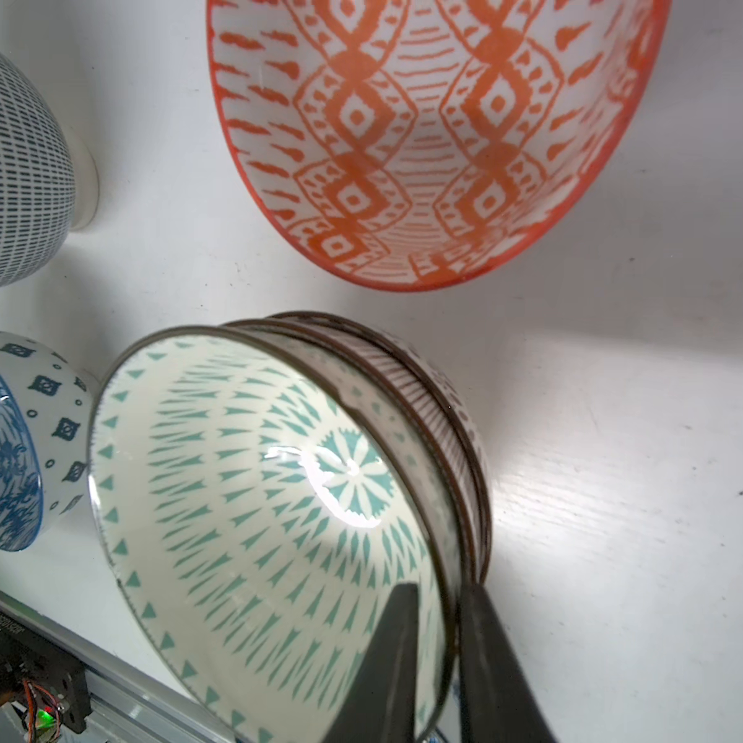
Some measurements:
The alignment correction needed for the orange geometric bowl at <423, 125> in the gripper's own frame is 0.3cm left and 9.4cm up.
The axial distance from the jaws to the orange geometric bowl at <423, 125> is 10.2cm.
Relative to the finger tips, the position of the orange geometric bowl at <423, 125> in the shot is higher.
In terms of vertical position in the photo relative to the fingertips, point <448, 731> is further down.
